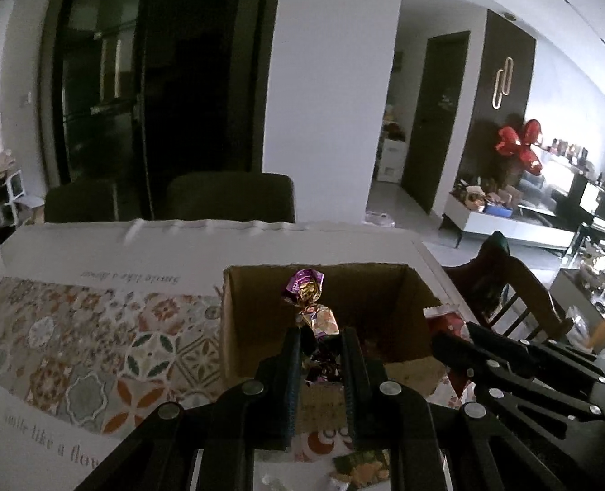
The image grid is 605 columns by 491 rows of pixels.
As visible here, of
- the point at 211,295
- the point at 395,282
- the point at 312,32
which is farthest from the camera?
the point at 312,32

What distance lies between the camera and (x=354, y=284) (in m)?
0.340

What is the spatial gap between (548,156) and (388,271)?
3.170 m

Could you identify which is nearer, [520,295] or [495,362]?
[495,362]

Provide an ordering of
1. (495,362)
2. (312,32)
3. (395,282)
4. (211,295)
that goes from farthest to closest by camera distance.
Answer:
(312,32)
(211,295)
(395,282)
(495,362)

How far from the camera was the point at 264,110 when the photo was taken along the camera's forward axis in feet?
4.057

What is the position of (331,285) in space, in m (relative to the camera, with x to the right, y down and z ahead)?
(0.036, 0.049, 0.336)

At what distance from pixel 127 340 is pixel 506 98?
9.738 feet

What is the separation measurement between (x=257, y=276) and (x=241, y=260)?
27.5cm

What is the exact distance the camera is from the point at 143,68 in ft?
3.668

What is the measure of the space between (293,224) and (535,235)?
282.6cm

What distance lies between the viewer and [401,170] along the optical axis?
3431 millimetres

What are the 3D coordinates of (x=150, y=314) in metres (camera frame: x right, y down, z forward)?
(-0.266, 0.114, 0.420)

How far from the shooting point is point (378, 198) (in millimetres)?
3012

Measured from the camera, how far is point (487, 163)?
2.147 m

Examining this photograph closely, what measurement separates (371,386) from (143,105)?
1.722 metres

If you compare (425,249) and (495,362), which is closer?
(495,362)

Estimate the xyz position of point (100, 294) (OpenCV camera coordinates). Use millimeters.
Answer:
(-406, 88, 442)

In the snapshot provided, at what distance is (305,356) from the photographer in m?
0.112

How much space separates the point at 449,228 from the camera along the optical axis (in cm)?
242.7

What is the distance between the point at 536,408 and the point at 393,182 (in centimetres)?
376.0

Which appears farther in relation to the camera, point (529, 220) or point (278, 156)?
point (529, 220)

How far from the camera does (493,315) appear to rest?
628 millimetres
